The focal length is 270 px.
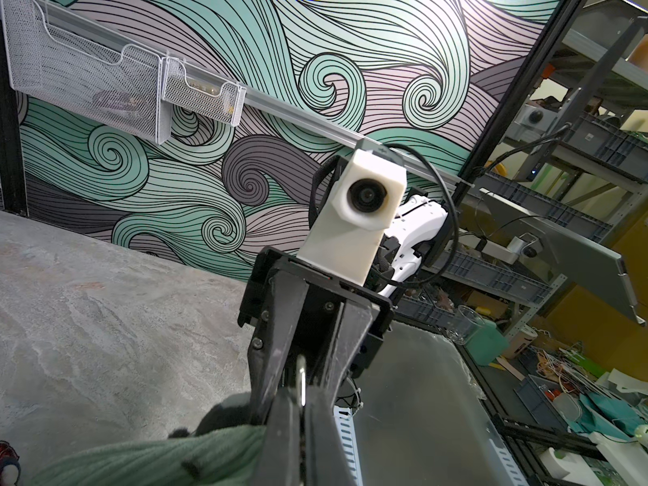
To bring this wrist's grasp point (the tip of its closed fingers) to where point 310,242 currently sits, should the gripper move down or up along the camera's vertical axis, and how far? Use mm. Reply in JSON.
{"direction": "up", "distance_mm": 52}

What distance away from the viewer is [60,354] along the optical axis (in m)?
0.389

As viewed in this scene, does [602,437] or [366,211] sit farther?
[602,437]

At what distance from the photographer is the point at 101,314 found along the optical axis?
47.2 centimetres

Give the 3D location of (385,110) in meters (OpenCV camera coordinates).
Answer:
(0.134, -0.278, 0.630)

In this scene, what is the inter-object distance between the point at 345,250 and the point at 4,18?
0.699 meters

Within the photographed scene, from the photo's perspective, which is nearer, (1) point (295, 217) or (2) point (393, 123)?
(2) point (393, 123)

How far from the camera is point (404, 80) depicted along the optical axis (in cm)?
61.0

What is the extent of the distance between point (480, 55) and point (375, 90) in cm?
22.0

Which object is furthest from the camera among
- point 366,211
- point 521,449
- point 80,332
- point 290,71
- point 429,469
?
point 521,449

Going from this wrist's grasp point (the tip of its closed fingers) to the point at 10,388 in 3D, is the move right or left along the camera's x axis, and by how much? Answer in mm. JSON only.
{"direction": "left", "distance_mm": 421}

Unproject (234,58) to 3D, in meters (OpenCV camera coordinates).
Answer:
(-0.189, -0.357, 0.556)

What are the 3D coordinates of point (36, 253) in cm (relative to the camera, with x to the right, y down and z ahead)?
(-60.3, 2.0, 51.7)

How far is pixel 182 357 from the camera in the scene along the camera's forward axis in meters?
0.473

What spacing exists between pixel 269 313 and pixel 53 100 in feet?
2.145

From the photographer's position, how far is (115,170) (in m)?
0.620

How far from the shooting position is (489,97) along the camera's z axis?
641 mm

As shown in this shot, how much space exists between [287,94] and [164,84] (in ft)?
0.794

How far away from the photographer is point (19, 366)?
1.157 ft

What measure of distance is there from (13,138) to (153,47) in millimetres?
382

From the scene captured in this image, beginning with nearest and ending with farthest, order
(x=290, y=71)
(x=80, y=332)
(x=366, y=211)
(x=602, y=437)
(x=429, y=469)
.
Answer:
(x=366, y=211), (x=80, y=332), (x=429, y=469), (x=290, y=71), (x=602, y=437)

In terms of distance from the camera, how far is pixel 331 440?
0.228ft

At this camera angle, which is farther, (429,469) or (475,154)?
(475,154)

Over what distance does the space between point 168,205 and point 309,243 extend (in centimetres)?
62.7

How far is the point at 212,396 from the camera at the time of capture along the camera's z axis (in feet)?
1.446

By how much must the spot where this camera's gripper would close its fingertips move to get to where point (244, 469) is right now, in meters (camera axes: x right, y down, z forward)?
(-0.024, 0.033, 0.011)

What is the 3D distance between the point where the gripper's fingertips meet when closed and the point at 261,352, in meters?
0.055
